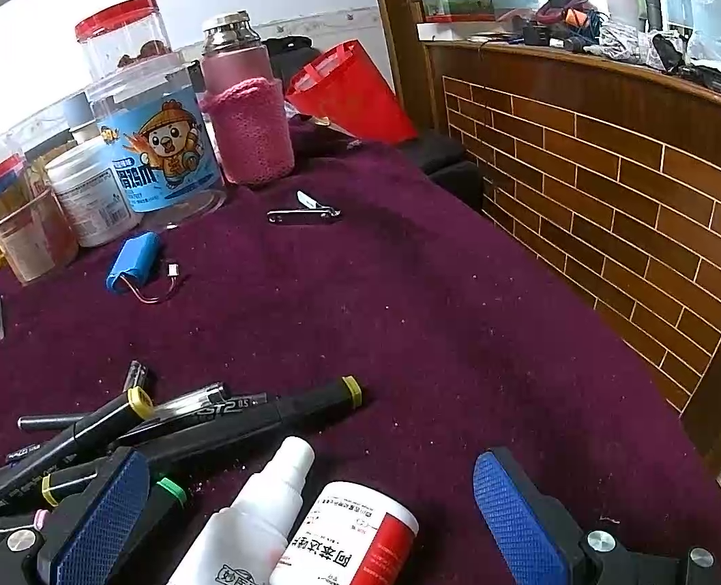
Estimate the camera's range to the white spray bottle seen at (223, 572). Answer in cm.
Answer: Depth: 10 cm.
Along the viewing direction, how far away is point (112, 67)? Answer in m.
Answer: It's 0.29 m away.
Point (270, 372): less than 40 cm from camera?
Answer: yep
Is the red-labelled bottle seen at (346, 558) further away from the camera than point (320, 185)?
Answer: nope
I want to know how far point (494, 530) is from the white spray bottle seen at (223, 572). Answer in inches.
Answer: Approximately 3 in.
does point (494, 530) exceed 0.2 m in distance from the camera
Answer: nope
